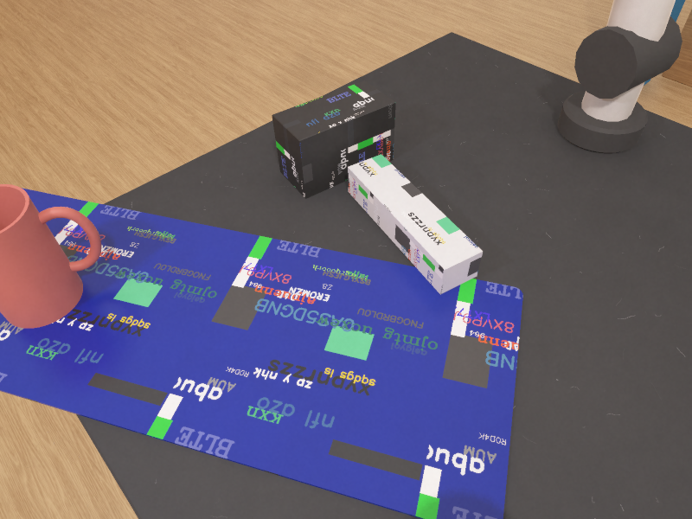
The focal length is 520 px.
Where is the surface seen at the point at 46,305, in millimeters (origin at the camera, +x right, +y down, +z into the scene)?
(-278, 43, 481)

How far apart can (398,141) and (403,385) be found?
35.7cm

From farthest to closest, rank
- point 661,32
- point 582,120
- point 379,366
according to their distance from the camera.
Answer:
1. point 582,120
2. point 661,32
3. point 379,366

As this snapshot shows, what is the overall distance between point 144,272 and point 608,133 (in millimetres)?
560

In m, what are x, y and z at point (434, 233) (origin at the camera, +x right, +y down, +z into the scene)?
(0.087, -0.025, 0.509)

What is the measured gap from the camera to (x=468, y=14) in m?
2.465

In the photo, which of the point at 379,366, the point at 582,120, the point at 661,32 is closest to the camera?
the point at 379,366

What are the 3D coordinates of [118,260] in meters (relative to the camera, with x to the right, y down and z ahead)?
(-0.240, 0.001, 0.548)

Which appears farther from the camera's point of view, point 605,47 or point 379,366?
point 605,47

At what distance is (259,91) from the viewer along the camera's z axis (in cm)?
204.2

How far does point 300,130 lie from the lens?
22.13 inches

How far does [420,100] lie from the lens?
0.748m

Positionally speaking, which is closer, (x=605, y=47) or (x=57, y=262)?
(x=57, y=262)

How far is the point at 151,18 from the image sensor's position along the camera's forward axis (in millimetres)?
2527

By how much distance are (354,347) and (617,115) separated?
444 mm

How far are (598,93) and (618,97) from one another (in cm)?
2.6

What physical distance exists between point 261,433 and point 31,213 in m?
0.269

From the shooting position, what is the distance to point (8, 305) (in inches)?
18.36

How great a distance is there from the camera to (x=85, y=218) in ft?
1.555

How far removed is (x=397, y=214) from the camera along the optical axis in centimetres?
52.9

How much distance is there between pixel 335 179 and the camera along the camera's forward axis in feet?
2.026

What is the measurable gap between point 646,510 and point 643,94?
1987mm

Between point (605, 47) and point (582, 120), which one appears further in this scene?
point (582, 120)
